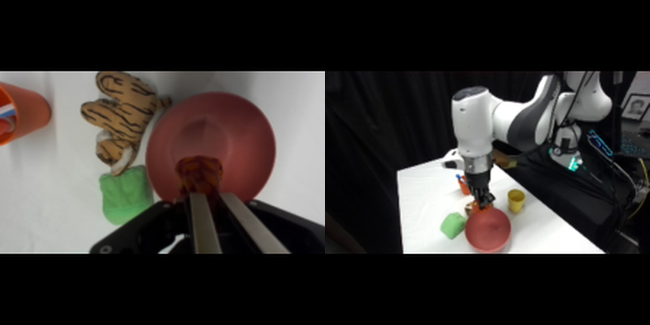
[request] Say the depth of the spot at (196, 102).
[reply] ~23 centimetres
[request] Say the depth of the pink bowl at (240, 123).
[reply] ~25 centimetres
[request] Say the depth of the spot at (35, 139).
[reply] ~29 centimetres
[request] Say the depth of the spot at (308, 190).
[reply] ~32 centimetres
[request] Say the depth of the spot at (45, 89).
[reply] ~26 centimetres
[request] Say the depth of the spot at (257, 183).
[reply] ~26 centimetres
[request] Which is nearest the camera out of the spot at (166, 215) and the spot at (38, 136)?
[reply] the spot at (166, 215)
